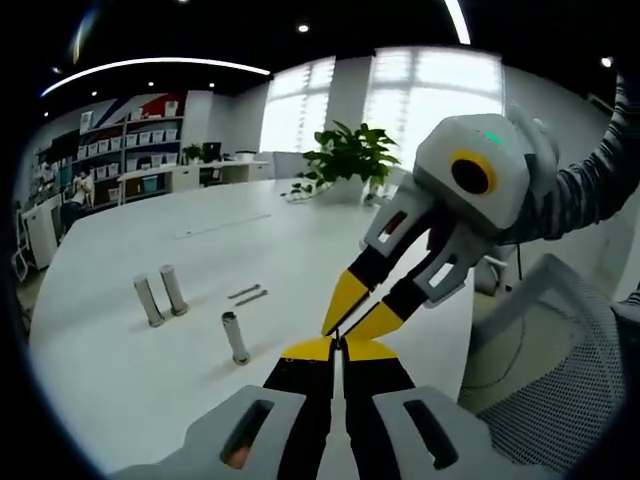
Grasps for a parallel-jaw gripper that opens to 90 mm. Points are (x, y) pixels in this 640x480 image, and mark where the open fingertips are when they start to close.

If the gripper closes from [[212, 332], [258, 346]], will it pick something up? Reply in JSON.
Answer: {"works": true}

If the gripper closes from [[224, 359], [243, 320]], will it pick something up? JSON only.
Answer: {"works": true}

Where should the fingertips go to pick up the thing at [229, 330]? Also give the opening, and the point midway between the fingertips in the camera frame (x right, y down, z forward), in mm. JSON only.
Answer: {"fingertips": [[229, 351], [241, 327]], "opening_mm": 32, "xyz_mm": [-92, 89, 171]}

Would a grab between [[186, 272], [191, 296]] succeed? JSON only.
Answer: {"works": false, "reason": "slips"}

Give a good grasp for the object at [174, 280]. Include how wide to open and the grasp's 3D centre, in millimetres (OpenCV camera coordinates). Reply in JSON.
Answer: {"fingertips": [[158, 293], [186, 284]], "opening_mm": 43, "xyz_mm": [-204, 56, 208]}

